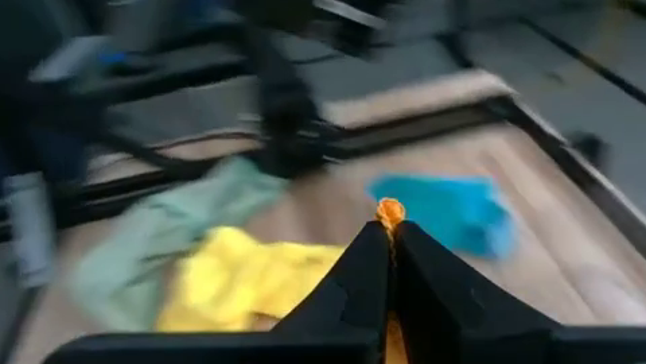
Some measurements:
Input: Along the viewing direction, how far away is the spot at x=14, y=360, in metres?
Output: about 0.523 m
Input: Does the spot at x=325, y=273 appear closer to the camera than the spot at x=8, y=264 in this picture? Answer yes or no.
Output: yes
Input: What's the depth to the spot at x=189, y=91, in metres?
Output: about 0.978 m
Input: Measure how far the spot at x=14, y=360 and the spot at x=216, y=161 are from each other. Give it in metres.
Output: about 0.370 m
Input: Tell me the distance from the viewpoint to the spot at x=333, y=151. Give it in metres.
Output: about 0.699 m
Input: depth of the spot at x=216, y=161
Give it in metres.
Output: about 0.749 m
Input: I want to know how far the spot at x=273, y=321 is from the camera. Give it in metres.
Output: about 0.497 m
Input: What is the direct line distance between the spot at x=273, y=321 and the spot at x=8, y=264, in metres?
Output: about 0.421 m
